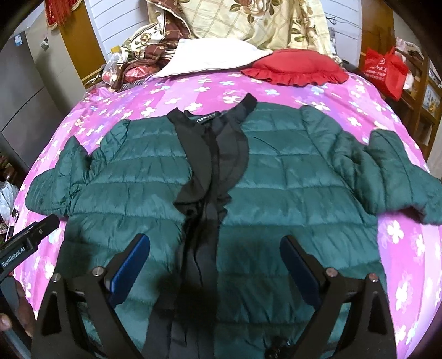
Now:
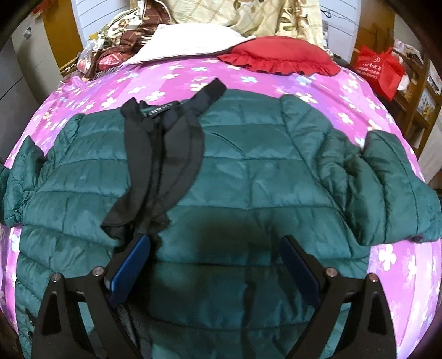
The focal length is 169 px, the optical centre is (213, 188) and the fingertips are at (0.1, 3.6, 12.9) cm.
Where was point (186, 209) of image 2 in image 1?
[242, 189]
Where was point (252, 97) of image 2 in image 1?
[278, 108]
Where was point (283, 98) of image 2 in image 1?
[302, 108]
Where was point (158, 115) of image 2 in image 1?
[206, 122]
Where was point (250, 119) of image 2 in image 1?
[279, 126]
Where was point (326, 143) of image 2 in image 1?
[338, 142]
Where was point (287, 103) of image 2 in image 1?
[305, 113]
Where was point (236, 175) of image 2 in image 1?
[274, 166]
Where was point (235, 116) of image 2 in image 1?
[268, 123]
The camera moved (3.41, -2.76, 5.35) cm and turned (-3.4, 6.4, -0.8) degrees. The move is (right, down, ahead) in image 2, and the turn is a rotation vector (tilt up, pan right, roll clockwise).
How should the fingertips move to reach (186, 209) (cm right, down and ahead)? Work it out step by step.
Same point in image 1: (242, 189)
Lens distortion: small
Corrected for the turn = (242, 189) rotated by (3.4, -6.4, 0.8) degrees = (223, 179)
Parallax in x = 223 - 186 = 37 px
Pixels from centre = 223 - 213 = 10 px
Depth = (focal length × move right - pixels from centre × move ahead) / parallax = (169 × 3.41 - 10 × 5.35) / 37 = (576.29 - 53.5) / 37 = 522.79 / 37 = 14.1 cm
Right of the camera = (x - centre x) × depth / focal length = (186 - 213) × 14.1 / 169 = -2.3 cm
Down from the camera = (y - centre y) × depth / focal length = (209 - 188) × 14.1 / 169 = 1.8 cm
Offset = (right, down, depth) - fingertips = (-2.3, 1.8, 14.1) - (0.1, 3.6, 12.9) = (-2.4, -1.8, 1.2) cm
If I closed now, would that point be between the fingertips? no
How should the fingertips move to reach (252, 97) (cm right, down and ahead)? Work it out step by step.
Same point in image 1: (278, 108)
Lens distortion: too large to triangulate
Estimated depth ≈ 21.0 cm
Right of the camera ≈ 5.6 cm
Down from the camera ≈ -13.0 cm
Offset = (right, down, depth) - fingertips = (5.6, -13.0, 21.0) - (0.1, 3.6, 12.9) = (5.5, -16.6, 8.1) cm
If I closed now, would that point be between the fingertips? no
